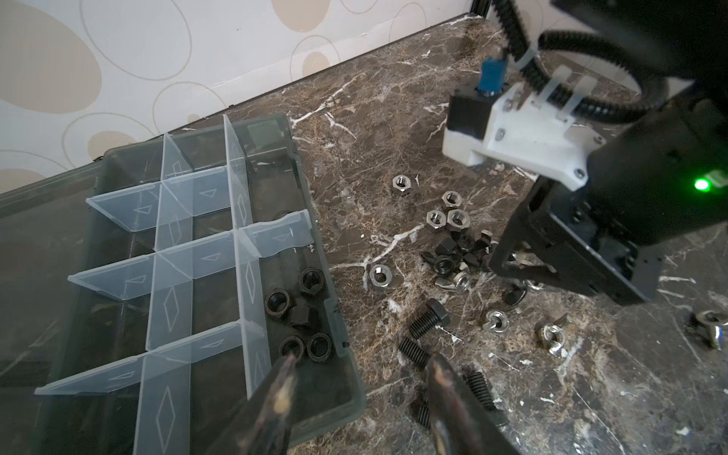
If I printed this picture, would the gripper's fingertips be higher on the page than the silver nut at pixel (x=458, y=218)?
no
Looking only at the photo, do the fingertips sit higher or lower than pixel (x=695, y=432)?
higher
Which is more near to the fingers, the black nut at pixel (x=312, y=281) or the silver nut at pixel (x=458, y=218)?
the black nut
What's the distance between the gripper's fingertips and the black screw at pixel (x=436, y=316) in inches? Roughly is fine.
6 inches
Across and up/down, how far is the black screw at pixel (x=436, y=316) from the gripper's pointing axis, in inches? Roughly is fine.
right: 3 inches, then down: 3 inches
